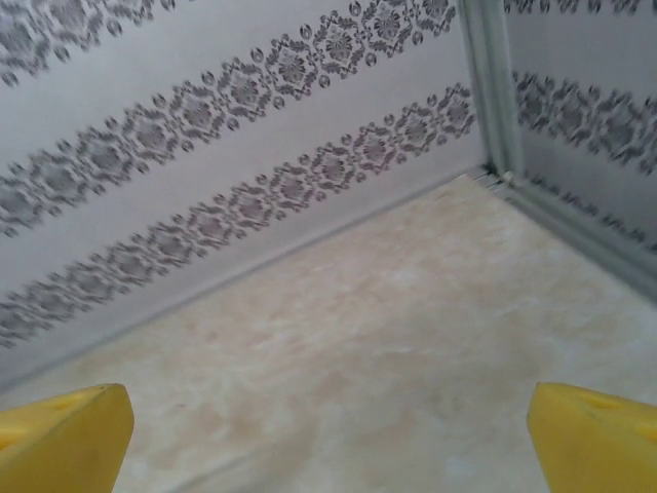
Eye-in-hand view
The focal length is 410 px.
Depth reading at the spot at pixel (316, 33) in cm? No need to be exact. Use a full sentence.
The spot at pixel (316, 33) is at a depth of 44 cm.
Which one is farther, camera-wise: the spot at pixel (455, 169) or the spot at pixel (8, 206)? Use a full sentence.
Of the spot at pixel (455, 169) and the spot at pixel (8, 206), the one sitting further away is the spot at pixel (455, 169).
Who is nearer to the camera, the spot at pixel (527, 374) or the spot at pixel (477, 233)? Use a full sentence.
In the comparison between the spot at pixel (527, 374) and the spot at pixel (477, 233), the closer to the camera is the spot at pixel (527, 374).
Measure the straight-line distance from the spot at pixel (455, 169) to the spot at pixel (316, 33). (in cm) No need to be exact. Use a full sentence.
Taking depth into account, the spot at pixel (455, 169) and the spot at pixel (316, 33) are 26 cm apart.
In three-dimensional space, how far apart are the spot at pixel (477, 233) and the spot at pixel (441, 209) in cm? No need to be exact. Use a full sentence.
Between the spot at pixel (477, 233) and the spot at pixel (441, 209), the distance is 7 cm.
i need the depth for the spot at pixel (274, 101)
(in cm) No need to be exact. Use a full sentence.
The distance between the camera and the spot at pixel (274, 101) comes out to 47 cm.
